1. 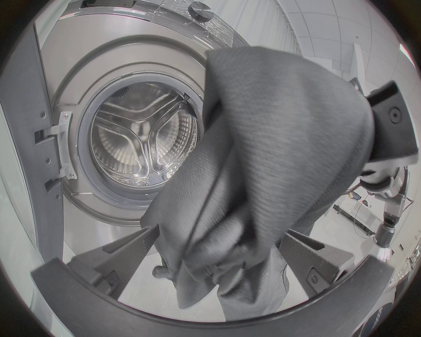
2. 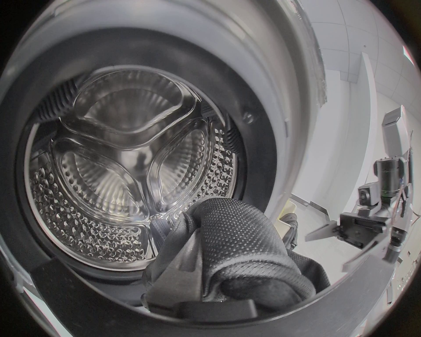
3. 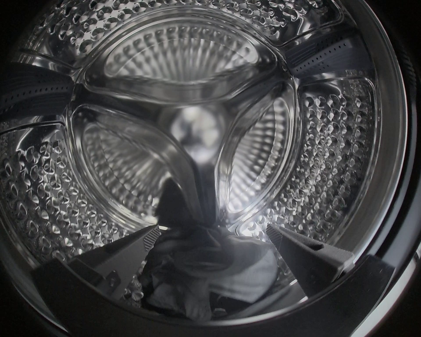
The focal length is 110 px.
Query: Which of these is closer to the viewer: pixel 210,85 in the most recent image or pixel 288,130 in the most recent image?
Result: pixel 210,85 in the most recent image
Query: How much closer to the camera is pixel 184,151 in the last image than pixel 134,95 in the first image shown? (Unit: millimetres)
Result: 179
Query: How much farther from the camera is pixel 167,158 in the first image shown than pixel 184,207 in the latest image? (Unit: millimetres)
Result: 361
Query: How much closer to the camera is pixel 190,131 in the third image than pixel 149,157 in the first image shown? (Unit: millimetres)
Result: 346
